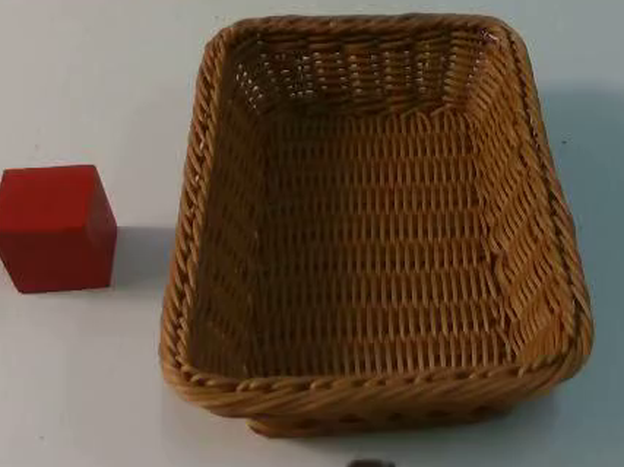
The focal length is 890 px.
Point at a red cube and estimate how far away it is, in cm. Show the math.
Pixel: (51, 225)
Edges: (49, 168), (56, 290)
Apparent size = sqrt((56 - 49)^2 + (290 - 168)^2) = 122 px
Real size: about 6.8 cm
Depth = focal length * real size / apparent size = 890 * 6.8 / 122 = 49.6 cm
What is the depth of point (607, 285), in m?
0.514
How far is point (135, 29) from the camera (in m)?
0.671
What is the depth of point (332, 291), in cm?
50.1
